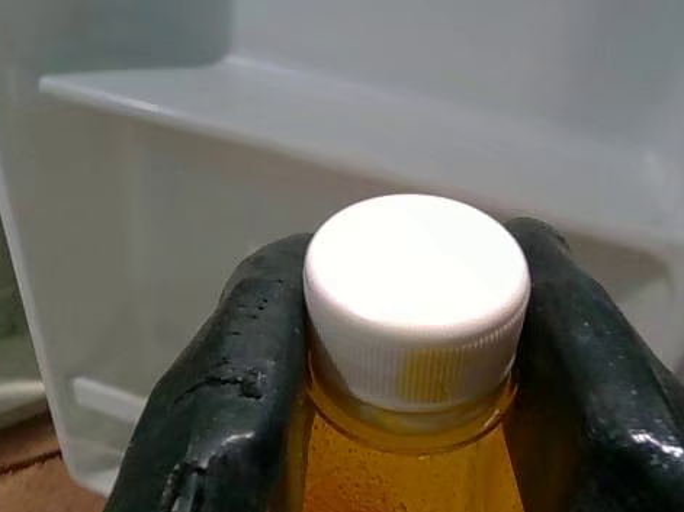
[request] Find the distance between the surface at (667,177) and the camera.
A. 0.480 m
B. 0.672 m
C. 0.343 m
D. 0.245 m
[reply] D. 0.245 m
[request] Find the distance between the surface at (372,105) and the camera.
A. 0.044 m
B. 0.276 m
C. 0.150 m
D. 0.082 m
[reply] B. 0.276 m
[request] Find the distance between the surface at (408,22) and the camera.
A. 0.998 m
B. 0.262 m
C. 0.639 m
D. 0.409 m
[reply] B. 0.262 m
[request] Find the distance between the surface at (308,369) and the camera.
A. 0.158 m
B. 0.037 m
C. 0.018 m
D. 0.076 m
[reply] D. 0.076 m
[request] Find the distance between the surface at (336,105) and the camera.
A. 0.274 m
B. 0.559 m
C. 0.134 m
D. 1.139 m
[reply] A. 0.274 m
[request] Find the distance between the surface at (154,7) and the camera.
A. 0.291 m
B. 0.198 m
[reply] A. 0.291 m
